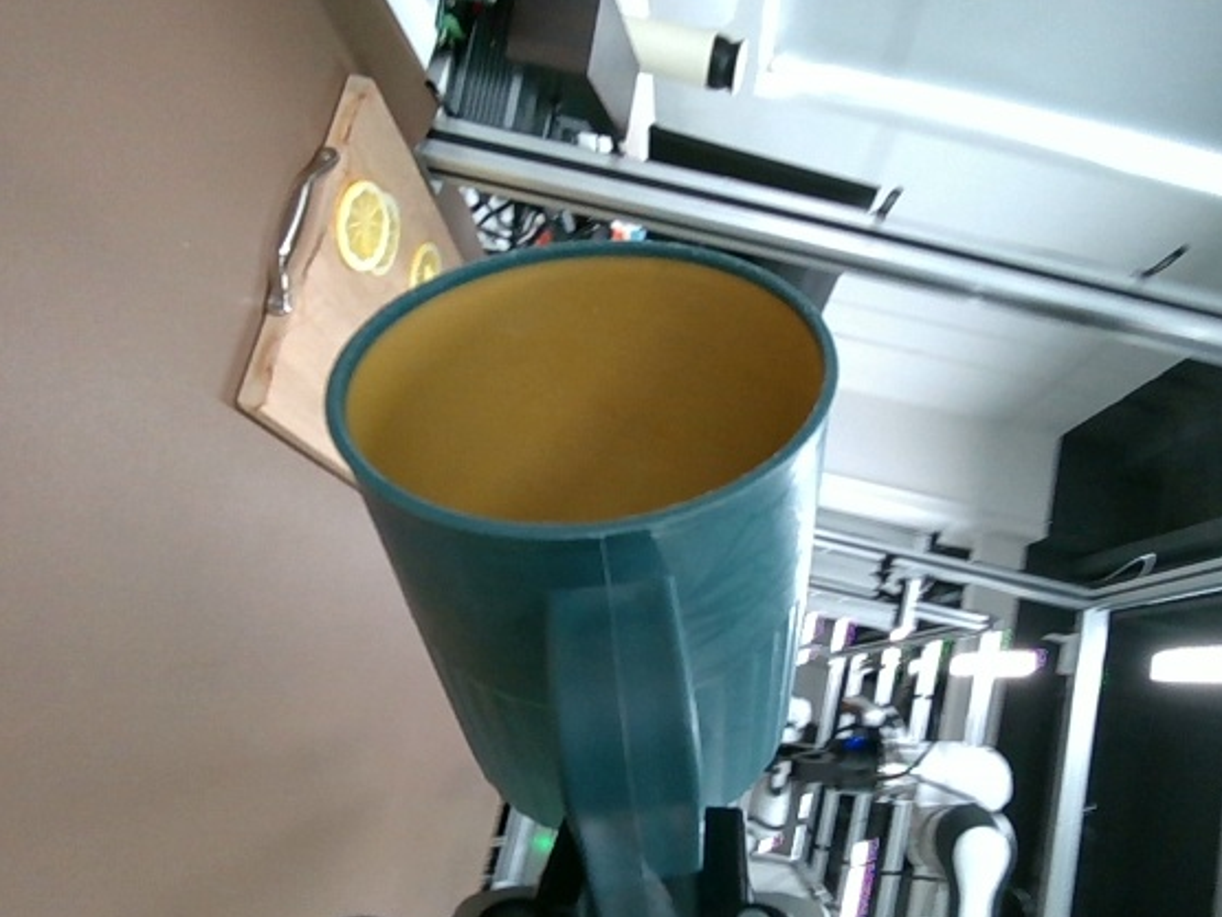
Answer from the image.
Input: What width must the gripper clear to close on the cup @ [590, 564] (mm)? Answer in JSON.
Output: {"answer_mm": 65}
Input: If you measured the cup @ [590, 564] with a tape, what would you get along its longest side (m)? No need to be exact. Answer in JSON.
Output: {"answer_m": 0.11}
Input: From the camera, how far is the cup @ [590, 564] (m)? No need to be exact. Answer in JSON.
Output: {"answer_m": 0.11}
